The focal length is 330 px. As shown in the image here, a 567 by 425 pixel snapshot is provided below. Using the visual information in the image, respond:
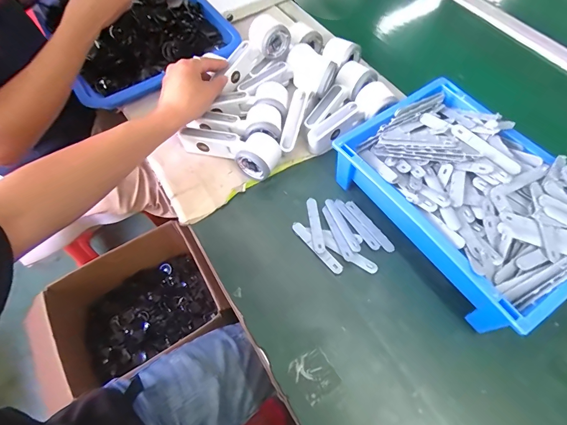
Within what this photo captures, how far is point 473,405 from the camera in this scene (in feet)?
1.226

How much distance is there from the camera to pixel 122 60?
59.7 centimetres

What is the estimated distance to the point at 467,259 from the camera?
36.6cm

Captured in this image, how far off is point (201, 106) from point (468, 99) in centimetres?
39.3

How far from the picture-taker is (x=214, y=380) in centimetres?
53.4

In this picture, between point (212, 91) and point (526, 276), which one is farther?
point (212, 91)

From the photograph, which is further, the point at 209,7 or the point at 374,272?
the point at 209,7

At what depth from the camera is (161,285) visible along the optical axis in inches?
40.87

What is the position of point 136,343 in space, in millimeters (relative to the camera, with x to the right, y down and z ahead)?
(-420, 373, 948)

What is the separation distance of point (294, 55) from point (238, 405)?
62.3 centimetres

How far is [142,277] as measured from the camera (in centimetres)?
105.2

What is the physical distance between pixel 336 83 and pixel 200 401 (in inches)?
22.05

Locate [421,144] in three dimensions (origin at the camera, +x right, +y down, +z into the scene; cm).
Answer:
(17.9, -8.9, 43.2)

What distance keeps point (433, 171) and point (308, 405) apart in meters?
0.323

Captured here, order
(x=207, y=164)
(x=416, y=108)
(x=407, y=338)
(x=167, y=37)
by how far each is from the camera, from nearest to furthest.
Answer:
(x=407, y=338) < (x=416, y=108) < (x=207, y=164) < (x=167, y=37)

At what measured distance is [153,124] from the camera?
1.473ft

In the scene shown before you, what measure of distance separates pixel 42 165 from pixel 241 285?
0.913 ft

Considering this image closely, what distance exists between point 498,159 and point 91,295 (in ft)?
3.440

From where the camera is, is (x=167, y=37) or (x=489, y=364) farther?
(x=167, y=37)

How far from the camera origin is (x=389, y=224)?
1.596ft

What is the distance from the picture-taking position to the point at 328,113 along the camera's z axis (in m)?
0.553

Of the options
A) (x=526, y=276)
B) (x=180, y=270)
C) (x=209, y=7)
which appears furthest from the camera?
(x=180, y=270)

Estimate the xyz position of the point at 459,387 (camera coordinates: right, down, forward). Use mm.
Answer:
(203, 201, 383)
